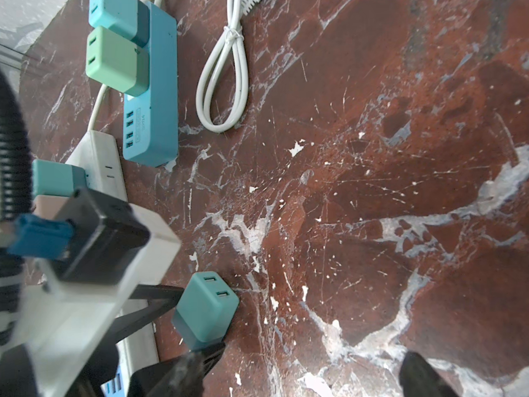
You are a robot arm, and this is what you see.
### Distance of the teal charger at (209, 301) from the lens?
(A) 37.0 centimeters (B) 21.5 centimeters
B

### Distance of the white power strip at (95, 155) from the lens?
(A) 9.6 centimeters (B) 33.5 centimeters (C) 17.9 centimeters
B

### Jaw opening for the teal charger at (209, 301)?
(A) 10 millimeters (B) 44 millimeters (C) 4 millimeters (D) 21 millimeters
B

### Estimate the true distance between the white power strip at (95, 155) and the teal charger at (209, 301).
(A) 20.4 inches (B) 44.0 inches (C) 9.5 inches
C

